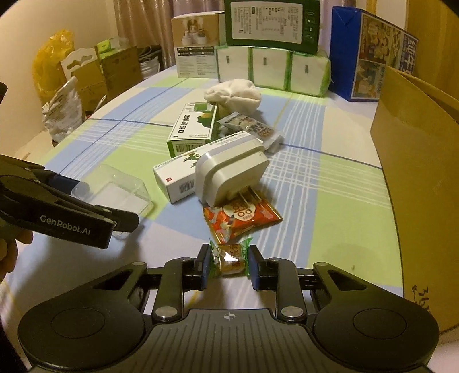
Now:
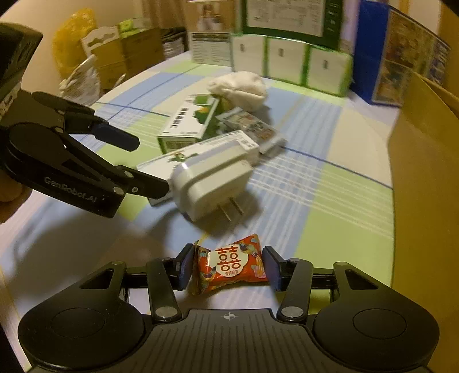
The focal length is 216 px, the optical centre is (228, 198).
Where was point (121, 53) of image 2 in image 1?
[102, 73]
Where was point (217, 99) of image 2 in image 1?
[215, 106]
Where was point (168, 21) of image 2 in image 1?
[143, 40]
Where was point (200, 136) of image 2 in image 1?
[209, 137]
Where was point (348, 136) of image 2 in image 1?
[336, 130]
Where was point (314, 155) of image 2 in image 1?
[310, 148]
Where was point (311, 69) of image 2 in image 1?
[294, 74]
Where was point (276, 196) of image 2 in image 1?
[286, 183]
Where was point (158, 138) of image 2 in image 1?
[168, 142]
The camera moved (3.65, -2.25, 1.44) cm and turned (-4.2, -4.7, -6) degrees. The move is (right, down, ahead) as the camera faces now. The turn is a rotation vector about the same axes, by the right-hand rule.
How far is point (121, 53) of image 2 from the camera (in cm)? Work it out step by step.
Match in image 1: (102, 73)
Lens distortion: too large to triangulate
Depth by eye ≈ 82.7 cm
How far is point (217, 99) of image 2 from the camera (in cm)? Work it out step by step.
Match in image 1: (215, 106)
Lens distortion: too large to triangulate
Depth by eye ≈ 27.6 cm
